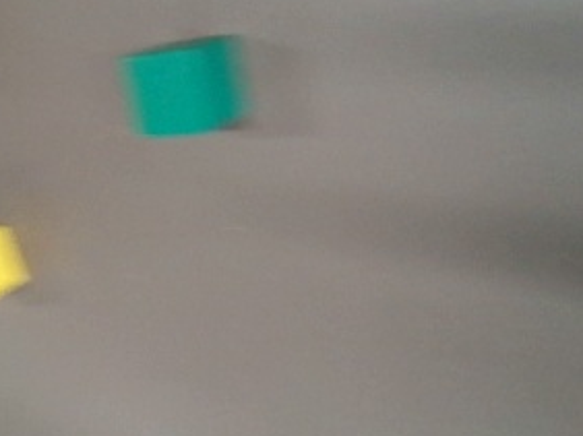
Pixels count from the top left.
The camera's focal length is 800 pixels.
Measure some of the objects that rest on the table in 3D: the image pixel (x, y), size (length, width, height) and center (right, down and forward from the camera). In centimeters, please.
green cube: [189, 87]; [5.3, 5.3, 4.9]; [-6.1, -8.0, 48.0] cm

